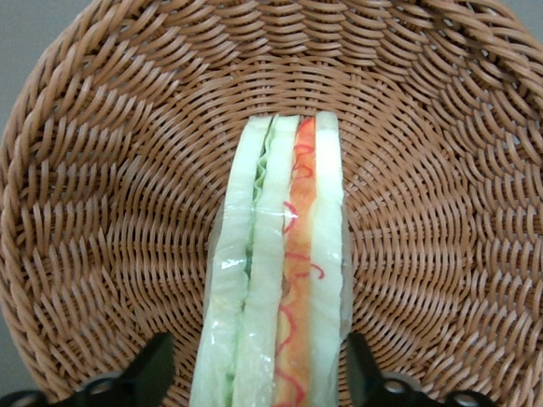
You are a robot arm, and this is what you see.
As the image shows it, is the sandwich at pixel (278, 281) left or right of the basket at pixel (101, 187)?
=> right
The sandwich at pixel (278, 281) is fixed in place. Closer to the camera or farther from it: which way does the basket at pixel (101, 187) have to go to reach it?
=> closer
Considering only the vertical axis of the image, is the sandwich at pixel (278, 281) down or up from the basket at pixel (101, 187)?
=> down
